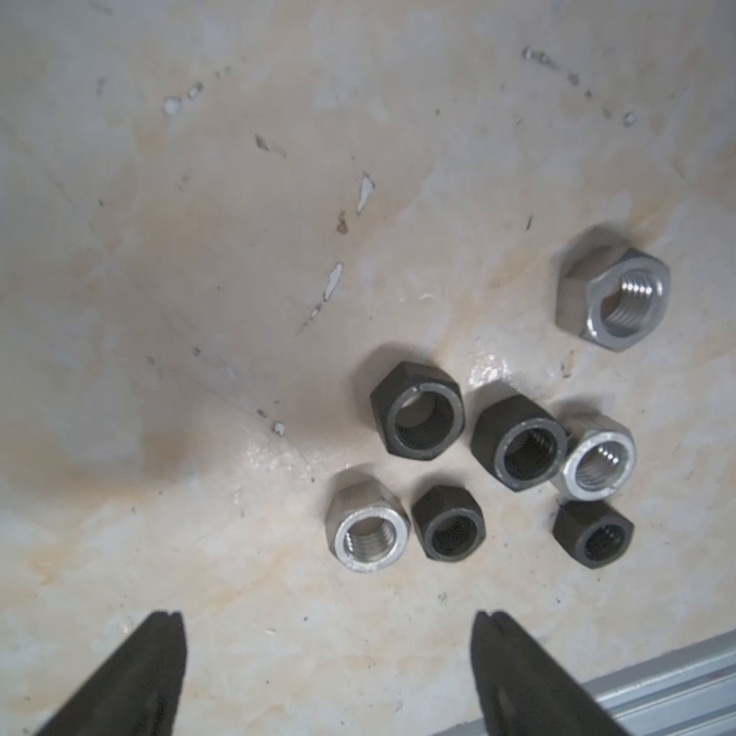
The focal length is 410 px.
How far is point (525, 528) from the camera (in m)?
0.148
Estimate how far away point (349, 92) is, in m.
0.095
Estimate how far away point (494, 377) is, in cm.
12.5
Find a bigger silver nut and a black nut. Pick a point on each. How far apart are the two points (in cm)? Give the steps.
Bigger silver nut: at (635, 282), depth: about 11.2 cm
Black nut: at (418, 407), depth: about 12.0 cm
Offset across the image: about 6.6 cm
Depth offset = 12.0 - 11.2 = 0.8 cm
Distance = sqrt(offset across the image^2 + depth offset^2) = sqrt(6.6^2 + 0.8^2) = 6.6 cm
